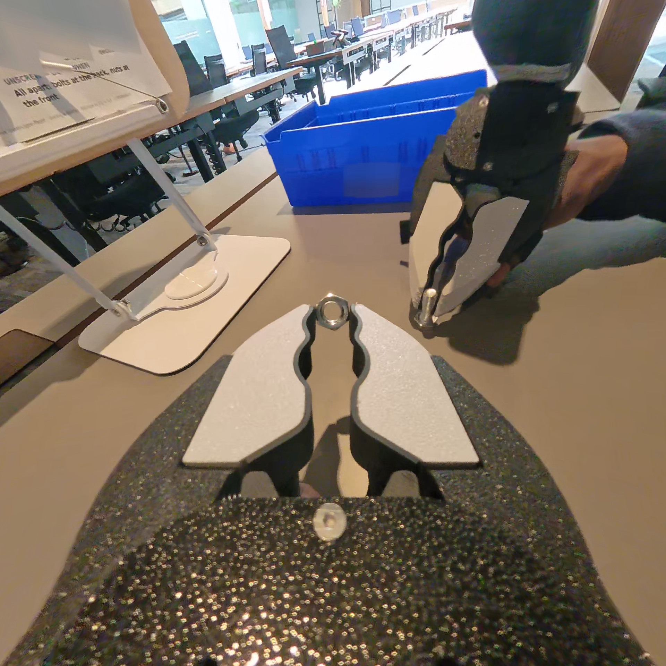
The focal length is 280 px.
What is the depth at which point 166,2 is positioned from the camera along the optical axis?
434.1 cm

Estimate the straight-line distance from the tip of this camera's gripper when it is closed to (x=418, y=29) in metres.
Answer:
6.71

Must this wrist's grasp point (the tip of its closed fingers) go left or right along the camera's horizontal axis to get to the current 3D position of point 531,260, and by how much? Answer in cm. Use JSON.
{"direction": "right", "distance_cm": 19.0}

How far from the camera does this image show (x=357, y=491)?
161 millimetres

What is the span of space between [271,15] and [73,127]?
6904 millimetres

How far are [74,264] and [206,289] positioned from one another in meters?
1.87

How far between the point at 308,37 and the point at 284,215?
6614 millimetres

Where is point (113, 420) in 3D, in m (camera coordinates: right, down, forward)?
(-0.177, 0.070, 0.225)

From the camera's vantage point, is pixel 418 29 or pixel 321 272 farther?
pixel 418 29

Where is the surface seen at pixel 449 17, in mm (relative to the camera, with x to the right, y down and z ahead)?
(1835, -4980, 4406)

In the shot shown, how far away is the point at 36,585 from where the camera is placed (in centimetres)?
15.6

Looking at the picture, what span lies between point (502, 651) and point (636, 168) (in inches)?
12.17

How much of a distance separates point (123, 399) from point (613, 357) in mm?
373

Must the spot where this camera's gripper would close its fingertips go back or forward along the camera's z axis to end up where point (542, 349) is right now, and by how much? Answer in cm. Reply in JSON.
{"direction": "forward", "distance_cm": 5.8}

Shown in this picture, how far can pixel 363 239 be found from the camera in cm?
34.6

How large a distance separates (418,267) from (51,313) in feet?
1.47

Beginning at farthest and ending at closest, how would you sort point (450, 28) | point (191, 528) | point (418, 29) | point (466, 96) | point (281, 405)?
point (418, 29), point (450, 28), point (466, 96), point (281, 405), point (191, 528)

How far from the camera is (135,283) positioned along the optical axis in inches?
14.63

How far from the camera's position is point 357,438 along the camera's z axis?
0.07 meters

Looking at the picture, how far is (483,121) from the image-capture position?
0.607 ft

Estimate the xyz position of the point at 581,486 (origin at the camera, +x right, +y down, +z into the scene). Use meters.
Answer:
(0.128, 0.079, 0.144)

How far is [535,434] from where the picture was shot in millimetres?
164

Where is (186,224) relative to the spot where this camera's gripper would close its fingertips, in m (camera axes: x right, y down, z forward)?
(-0.251, -0.174, 0.337)

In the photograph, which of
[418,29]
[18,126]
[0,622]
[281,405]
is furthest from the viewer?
[418,29]

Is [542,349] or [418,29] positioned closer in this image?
[542,349]

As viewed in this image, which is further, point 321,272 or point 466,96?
point 466,96

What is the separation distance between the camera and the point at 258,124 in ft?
13.41
